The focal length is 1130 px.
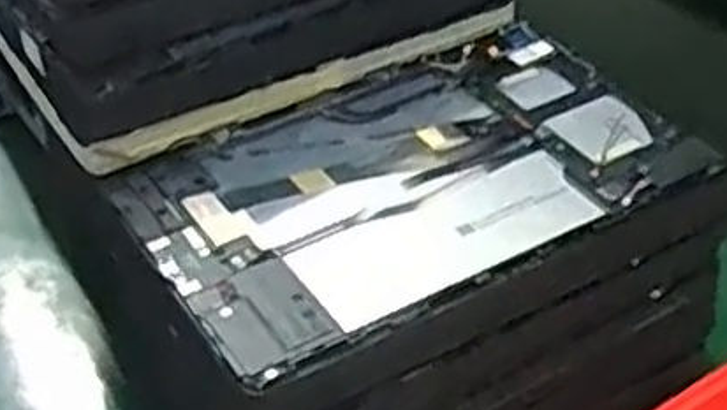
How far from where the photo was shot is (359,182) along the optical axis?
1.640 feet

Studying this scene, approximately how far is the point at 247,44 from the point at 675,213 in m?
0.209

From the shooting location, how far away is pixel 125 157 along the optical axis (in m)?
0.528

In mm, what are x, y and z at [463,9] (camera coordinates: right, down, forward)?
(52, -101, 587)

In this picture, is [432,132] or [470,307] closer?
[470,307]

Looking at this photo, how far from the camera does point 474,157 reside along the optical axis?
514mm

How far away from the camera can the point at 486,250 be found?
467 millimetres

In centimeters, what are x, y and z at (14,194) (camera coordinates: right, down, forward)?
(-23.6, -0.7, 76.2)

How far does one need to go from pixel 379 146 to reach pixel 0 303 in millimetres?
273

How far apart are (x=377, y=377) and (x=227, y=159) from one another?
0.137 metres

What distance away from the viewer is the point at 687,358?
56.9 cm

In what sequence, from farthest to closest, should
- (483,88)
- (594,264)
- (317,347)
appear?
(483,88), (594,264), (317,347)

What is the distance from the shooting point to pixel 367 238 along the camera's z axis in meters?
0.474

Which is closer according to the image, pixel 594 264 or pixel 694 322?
pixel 594 264

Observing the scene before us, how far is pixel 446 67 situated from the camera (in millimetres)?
567

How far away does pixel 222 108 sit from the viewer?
54.3 centimetres

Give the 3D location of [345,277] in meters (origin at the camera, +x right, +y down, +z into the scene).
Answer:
(-0.007, 0.029, 0.455)

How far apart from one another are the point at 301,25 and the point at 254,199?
9.7 centimetres

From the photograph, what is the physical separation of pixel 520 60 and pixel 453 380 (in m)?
0.183

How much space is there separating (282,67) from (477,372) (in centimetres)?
17.9

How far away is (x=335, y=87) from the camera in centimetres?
56.1

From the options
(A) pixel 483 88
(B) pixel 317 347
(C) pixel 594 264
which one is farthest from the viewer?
(A) pixel 483 88

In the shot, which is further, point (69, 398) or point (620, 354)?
point (69, 398)
